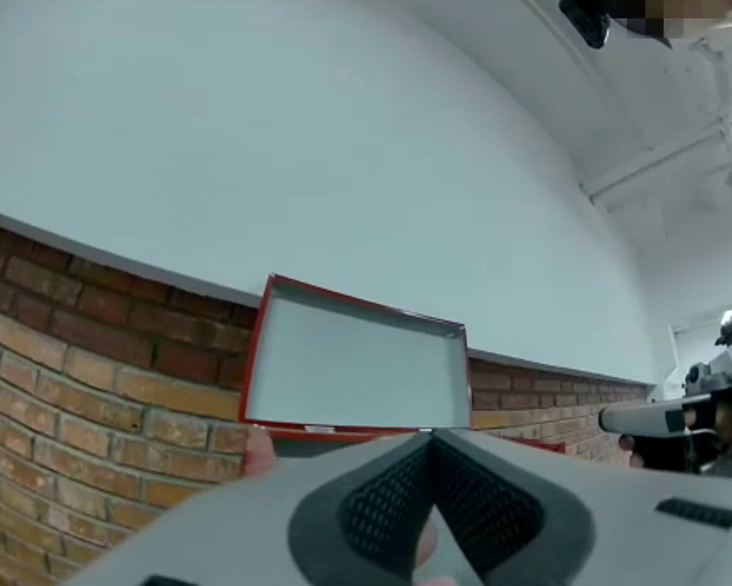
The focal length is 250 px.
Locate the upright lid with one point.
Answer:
(360,373)

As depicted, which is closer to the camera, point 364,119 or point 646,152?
point 364,119

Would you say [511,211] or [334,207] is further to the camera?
[511,211]

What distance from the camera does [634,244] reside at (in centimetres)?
188.3

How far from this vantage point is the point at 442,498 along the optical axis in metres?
0.086

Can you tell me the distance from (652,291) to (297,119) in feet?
11.842

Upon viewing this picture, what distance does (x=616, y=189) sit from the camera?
1.200 meters

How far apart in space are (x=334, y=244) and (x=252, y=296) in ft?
0.521

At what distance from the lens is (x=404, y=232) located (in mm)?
515

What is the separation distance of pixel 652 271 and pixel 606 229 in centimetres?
154.2

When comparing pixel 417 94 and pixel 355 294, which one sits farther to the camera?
pixel 417 94

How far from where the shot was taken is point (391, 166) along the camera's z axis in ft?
1.803

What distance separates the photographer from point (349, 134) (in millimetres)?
524

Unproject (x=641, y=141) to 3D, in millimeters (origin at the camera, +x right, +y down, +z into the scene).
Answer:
(2046, -1286, 1055)

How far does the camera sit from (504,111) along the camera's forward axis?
1.000 meters

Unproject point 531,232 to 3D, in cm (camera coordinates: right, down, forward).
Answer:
(57.5, -22.6, 75.7)

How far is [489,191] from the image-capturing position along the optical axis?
70.3 cm

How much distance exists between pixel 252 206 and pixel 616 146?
2432mm
